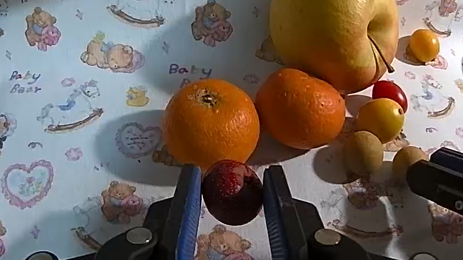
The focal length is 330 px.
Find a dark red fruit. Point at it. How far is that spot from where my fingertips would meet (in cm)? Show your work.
Where the fingertips would meet: pixel (227, 174), depth ≈ 13.1 cm
Dark red fruit: pixel (233, 191), depth ≈ 11.7 cm
Forward = object depth - fingertip depth = 11.7 - 13.1 = -1.4 cm
Right of the fingertips ≈ 0.2 cm
Down from the fingertips ≈ 0.3 cm
Distance = √(forward² + right² + down²) = √((-1.4)² + 0.2² + 0.3²) = 1.4 cm
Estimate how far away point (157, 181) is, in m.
0.17
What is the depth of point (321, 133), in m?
0.17
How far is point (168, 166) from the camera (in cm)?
17.6
